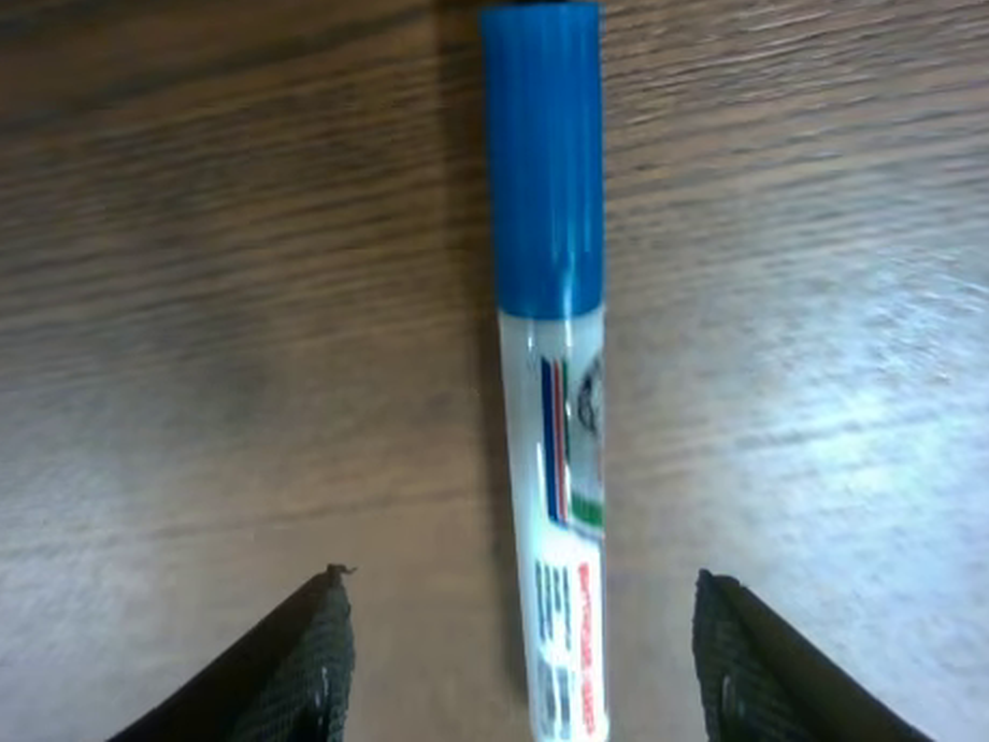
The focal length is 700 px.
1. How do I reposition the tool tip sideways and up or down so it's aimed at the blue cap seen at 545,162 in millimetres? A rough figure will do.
Right: 2 mm, up: 56 mm
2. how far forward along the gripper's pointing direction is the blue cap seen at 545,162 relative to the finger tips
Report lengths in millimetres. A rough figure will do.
20 mm
